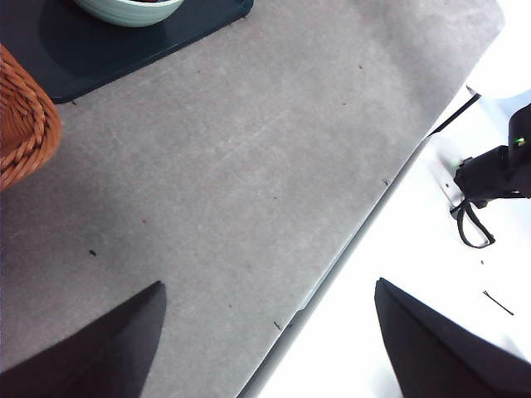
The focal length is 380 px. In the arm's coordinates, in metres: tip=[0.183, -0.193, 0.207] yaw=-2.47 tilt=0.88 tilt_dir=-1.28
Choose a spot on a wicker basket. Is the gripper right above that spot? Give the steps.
Wicker basket: pixel (20, 124)
Going straight down, the gripper lands at: (167, 339)
Error right in the picture: about -0.114 m
Error up in the picture: about 0.117 m
Picture right, in the arm's axes = (cos(yaw), sin(yaw)) = (cos(-2.47), sin(-2.47)) = (-0.783, -0.622)
Picture up, in the arm's axes = (-sin(yaw), cos(yaw)) = (0.622, -0.783)
Move = error right * picture right + error up * picture up = -0.114 * (-0.783, -0.622) + 0.117 * (0.622, -0.783) = (0.162, -0.021) m
Goal = tip + move = (0.183, -0.193) + (0.162, -0.021) = (0.345, -0.214) m
Length of the move = sqrt(0.162^2 + (-0.021)^2) = 0.163 m
Lined up (within 0.02 m)? 0.163 >= 0.02, so no
